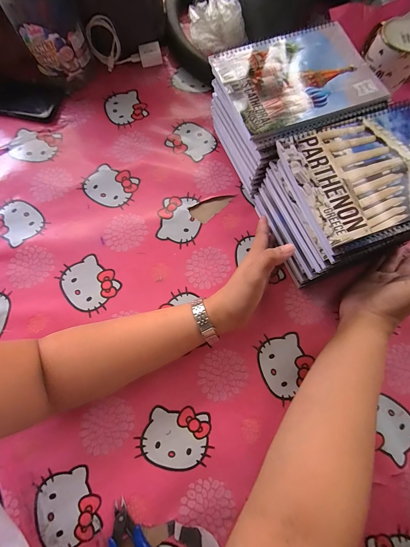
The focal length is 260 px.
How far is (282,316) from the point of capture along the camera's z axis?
0.368 meters

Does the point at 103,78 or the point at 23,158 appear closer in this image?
the point at 23,158

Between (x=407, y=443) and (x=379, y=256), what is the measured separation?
0.251 meters

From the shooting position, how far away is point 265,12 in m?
0.448

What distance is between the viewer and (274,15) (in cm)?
45.5

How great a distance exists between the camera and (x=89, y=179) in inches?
16.78

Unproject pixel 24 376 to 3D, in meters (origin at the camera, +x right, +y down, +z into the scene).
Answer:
(-0.183, 0.104, 0.258)

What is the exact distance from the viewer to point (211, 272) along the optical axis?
387 millimetres

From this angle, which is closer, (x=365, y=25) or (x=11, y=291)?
(x=11, y=291)

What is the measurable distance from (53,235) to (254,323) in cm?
33.6

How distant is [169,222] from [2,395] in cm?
29.0

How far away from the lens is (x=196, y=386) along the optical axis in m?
0.345

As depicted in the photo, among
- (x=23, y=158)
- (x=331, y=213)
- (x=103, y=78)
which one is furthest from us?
(x=103, y=78)

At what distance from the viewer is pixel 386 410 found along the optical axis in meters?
0.338

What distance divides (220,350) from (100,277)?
0.206 m

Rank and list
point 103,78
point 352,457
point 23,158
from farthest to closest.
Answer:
point 103,78
point 23,158
point 352,457

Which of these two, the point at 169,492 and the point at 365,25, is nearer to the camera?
the point at 169,492

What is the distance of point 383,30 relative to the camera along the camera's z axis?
15.78 inches

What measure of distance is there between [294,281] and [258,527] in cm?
27.6

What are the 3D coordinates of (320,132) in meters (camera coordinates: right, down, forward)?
(0.142, -0.173, 0.314)

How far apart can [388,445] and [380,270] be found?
0.739ft

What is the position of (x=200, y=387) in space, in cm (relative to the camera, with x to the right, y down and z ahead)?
(-0.6, 15.4, 34.5)

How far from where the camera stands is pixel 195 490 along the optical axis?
311 mm
